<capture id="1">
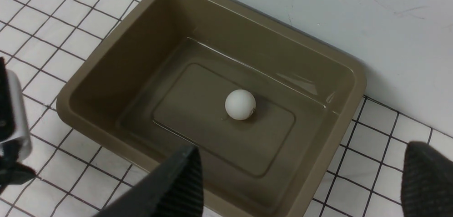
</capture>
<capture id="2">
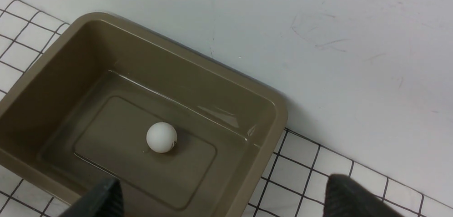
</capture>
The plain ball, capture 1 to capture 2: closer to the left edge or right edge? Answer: left edge
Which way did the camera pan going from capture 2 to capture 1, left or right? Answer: left
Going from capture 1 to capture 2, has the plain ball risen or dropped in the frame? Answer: dropped
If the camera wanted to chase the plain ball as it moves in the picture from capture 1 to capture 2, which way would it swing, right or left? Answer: left
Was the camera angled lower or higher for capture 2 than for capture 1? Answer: higher
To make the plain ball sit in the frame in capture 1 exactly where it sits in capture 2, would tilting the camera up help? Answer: yes
